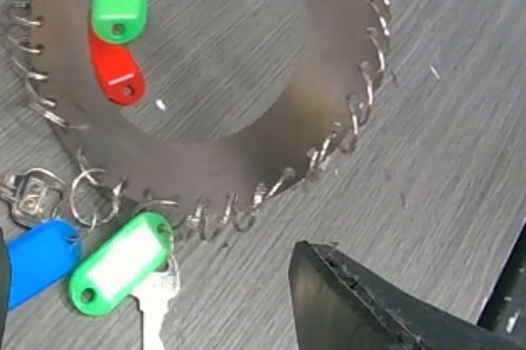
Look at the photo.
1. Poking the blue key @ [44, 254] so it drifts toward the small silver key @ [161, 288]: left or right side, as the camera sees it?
Left.
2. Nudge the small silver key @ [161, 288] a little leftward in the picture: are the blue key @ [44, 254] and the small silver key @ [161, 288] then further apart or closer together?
Closer together.
